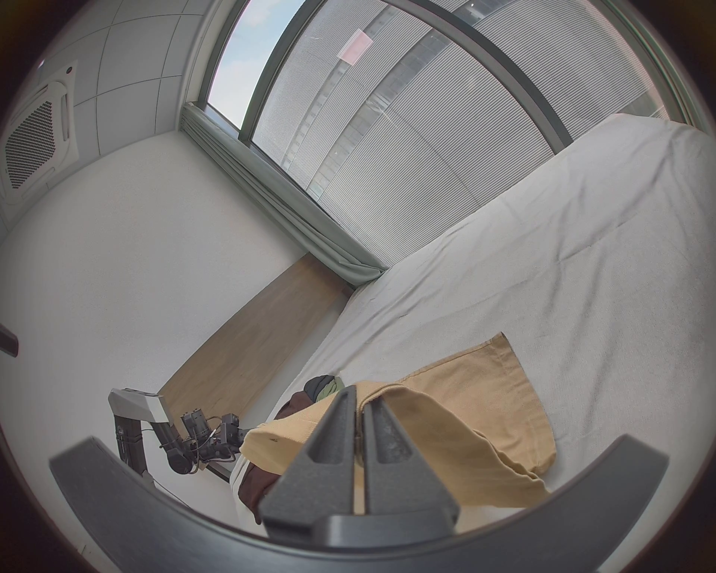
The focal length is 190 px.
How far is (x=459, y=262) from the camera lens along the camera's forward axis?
0.608 metres

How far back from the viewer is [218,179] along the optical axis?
1.238 metres

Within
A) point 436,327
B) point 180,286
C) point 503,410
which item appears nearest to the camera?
point 503,410

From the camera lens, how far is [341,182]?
1182mm

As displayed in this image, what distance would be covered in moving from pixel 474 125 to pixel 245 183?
153.4 centimetres

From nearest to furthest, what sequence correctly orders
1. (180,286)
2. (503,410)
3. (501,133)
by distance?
(503,410) → (501,133) → (180,286)

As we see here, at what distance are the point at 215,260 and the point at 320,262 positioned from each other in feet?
2.397

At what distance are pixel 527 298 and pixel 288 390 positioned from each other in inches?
38.02

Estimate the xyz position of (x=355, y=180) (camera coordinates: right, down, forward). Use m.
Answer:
(-0.007, -0.677, 1.134)

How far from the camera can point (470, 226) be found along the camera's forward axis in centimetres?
76.0

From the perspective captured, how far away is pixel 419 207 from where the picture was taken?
106.1 centimetres

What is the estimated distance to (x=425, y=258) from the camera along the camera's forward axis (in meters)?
0.905

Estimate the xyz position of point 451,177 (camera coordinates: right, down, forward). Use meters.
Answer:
(0.502, -0.589, 0.883)

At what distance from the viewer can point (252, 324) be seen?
3.278ft

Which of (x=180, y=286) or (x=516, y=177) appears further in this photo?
(x=180, y=286)

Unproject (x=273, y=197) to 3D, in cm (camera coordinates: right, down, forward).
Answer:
(-59.0, -62.9, 122.0)

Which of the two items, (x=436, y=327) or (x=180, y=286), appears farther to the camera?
(x=180, y=286)

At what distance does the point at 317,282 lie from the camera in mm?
1363

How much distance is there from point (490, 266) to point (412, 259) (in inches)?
24.40

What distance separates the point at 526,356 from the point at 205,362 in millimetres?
1188

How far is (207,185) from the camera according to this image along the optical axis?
3.801 feet

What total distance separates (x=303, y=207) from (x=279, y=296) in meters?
0.604

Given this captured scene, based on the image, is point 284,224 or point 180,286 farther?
point 284,224
